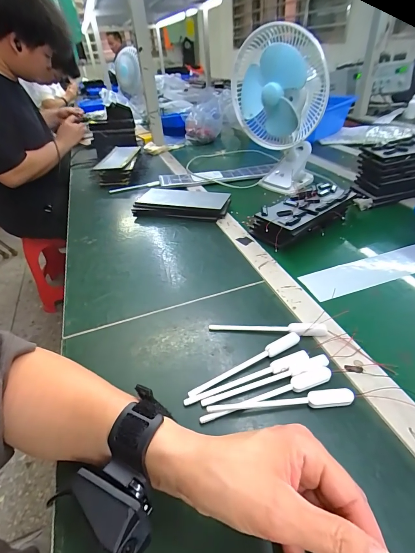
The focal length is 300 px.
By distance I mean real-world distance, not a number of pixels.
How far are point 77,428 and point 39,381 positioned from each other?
6.1cm

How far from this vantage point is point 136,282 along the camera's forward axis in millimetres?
476

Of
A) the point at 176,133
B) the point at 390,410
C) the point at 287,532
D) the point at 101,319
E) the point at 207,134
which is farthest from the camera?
the point at 176,133

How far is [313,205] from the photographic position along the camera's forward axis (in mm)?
537

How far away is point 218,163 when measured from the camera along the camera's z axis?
38.77 inches

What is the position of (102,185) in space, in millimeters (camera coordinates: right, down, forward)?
(-286, -247, 809)

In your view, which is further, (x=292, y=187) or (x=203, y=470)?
(x=292, y=187)

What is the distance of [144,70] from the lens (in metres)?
0.951

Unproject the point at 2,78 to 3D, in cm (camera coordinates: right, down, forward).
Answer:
(-70.3, -67.8, 101.8)

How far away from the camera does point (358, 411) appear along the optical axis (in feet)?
0.951

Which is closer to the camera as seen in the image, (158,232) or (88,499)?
(88,499)

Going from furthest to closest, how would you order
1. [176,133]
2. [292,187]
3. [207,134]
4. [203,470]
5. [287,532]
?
[176,133], [207,134], [292,187], [203,470], [287,532]

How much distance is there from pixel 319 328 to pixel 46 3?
1.272 metres

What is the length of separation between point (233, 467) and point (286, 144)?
655mm

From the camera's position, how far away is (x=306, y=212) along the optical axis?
511 mm

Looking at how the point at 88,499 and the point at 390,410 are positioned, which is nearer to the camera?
the point at 88,499

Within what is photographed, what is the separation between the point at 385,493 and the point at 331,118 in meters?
1.053

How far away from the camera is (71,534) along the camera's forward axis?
9.09 inches

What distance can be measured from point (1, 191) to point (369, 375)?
1.294 metres

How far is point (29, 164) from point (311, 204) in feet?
3.263

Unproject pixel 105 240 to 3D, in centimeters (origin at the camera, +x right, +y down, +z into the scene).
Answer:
(-20.2, -7.1, 58.8)

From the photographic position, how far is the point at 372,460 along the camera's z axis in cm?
25.7

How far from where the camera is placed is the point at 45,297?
4.735ft
